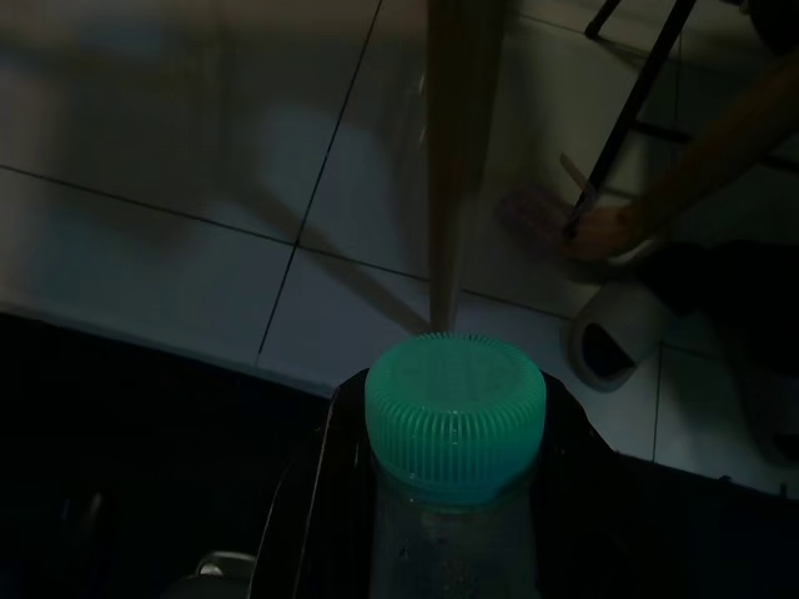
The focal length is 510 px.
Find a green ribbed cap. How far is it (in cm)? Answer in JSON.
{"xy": [456, 416], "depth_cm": 6.5}
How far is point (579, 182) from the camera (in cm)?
72.4
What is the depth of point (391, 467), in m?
0.068
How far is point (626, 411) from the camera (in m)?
0.615
